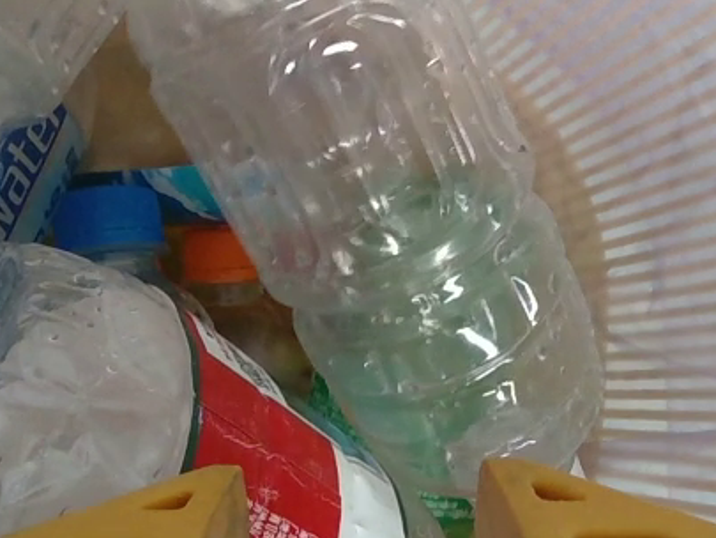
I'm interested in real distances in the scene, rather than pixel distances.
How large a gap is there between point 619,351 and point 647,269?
0.079 feet

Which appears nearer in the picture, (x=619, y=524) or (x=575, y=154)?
(x=619, y=524)

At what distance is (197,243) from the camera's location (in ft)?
0.723

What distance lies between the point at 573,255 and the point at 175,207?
123 millimetres

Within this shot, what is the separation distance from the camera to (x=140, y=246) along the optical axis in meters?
0.192

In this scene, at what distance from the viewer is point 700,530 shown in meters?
0.072

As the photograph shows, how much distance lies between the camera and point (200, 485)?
84 mm

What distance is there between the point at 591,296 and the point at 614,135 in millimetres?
48

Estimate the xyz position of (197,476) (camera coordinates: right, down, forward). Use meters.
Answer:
(-0.020, 0.026, 0.087)

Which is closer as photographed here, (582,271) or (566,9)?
(566,9)

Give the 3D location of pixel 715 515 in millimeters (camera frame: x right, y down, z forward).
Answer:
(81, 56, 161)

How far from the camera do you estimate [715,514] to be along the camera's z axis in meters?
0.161

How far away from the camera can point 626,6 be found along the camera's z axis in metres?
0.169

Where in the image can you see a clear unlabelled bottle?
(373, 238)

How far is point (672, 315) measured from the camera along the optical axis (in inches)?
7.24

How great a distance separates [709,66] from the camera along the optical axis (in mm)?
167
